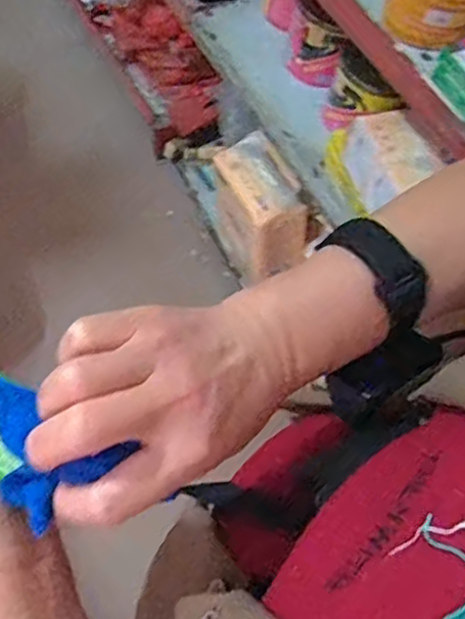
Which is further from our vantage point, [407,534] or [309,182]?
[309,182]

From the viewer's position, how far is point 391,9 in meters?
0.812

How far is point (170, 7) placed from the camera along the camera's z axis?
1336mm

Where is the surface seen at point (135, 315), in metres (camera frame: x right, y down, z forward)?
(-0.044, 0.002, 0.302)

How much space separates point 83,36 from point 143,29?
0.447 m

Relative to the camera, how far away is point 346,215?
1.129m

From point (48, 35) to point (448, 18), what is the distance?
137.2 cm

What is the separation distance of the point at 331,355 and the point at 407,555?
0.103 meters

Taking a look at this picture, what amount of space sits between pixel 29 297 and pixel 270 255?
54.2cm

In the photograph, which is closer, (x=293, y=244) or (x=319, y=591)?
(x=319, y=591)

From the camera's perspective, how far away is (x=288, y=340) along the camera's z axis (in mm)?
341

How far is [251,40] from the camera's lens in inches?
50.93

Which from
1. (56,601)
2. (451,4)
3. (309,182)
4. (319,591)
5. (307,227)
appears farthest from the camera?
(307,227)

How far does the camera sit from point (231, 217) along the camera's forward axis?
1420mm

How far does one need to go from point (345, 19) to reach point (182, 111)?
2.508 ft

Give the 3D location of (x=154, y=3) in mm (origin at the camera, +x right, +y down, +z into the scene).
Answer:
(-171, -675, 1421)

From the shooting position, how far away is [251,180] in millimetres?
1310

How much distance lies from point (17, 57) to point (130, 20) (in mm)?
495

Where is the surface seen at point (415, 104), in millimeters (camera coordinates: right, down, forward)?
(228, -257, 831)

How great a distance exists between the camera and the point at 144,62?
151.3cm

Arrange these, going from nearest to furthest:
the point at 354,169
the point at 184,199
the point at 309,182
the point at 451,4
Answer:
the point at 451,4, the point at 354,169, the point at 309,182, the point at 184,199

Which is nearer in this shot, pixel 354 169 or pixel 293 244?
pixel 354 169

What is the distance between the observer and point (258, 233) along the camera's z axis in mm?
1298
